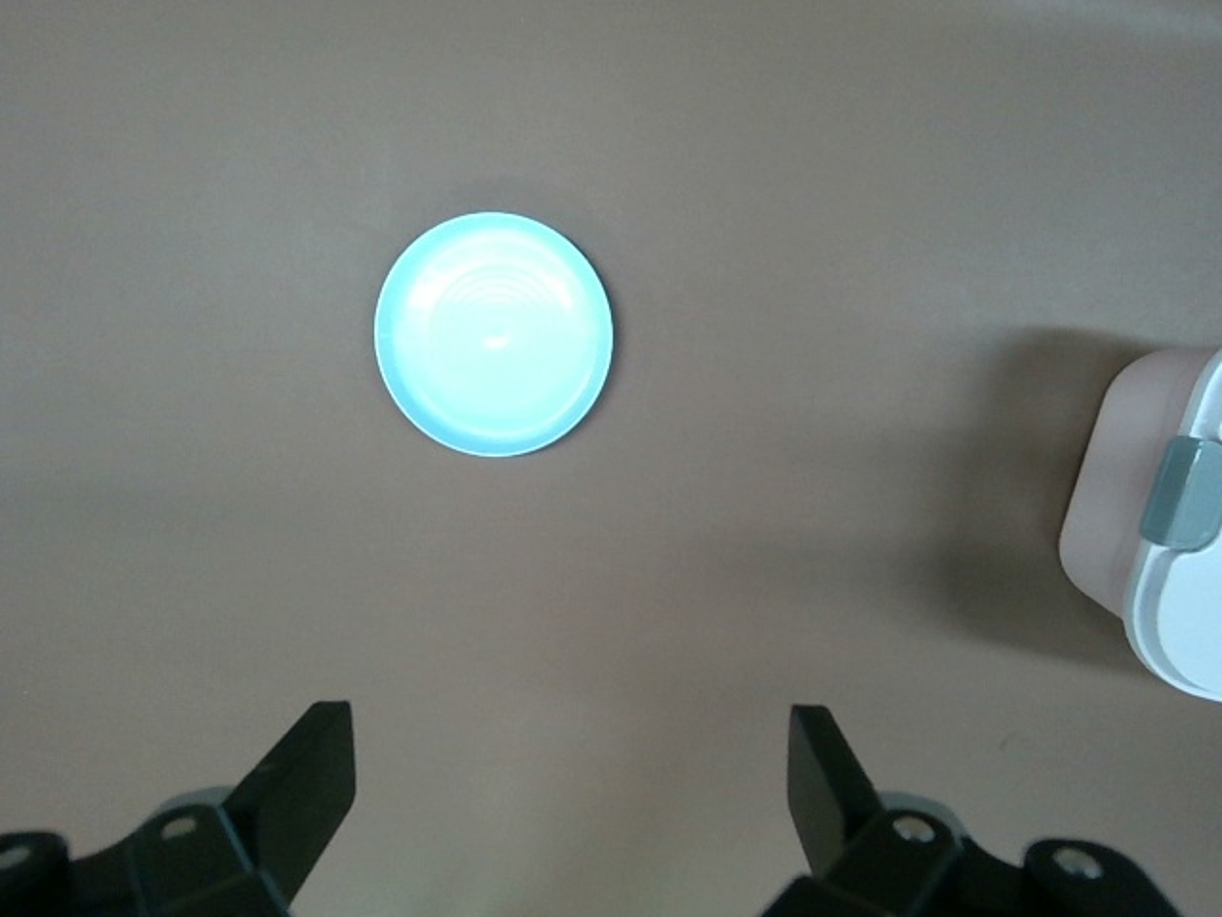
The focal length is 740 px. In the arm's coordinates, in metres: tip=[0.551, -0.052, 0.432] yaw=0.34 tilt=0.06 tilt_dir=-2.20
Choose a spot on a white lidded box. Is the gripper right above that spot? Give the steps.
White lidded box: at (1169, 574)
Going straight down, the gripper lands at: (632, 477)
Offset right in the image ≈ 0.319 m
Offset up in the image ≈ -0.039 m
Image right, in the arm's axes = (cos(yaw), sin(yaw)) = (cos(0.34), sin(0.34)) = (0.943, 0.333)
Image up, in the arm's axes = (-sin(yaw), cos(yaw)) = (-0.333, 0.943)
Move = offset right × image right + offset up × image up = 0.319 × (0.943, 0.333) + (-0.039) × (-0.333, 0.943) = (0.314, 0.069) m
Goal = tip + move = (0.551, -0.052) + (0.314, 0.069) = (0.865, 0.017) m
Distance to move = √(0.314² + 0.069²) = 0.321 m
Lined up (within 0.02 m)? 0.321 ≥ 0.02, so no
